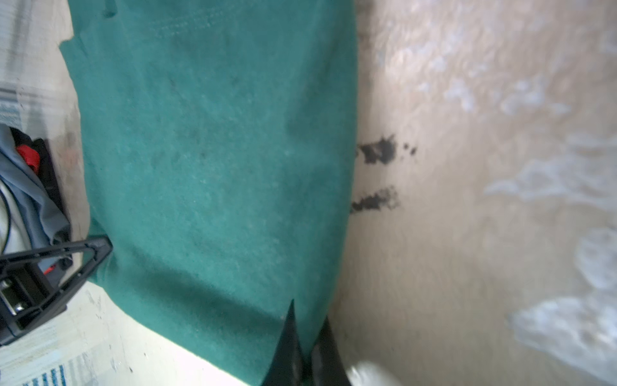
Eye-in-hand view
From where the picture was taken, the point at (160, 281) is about 5.9 inches away.
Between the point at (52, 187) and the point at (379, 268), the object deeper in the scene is the point at (52, 187).
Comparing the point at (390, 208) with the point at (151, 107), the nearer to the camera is the point at (390, 208).
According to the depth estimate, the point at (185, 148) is 4.5 inches from the camera.
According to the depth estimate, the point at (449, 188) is 2.7 inches from the camera.
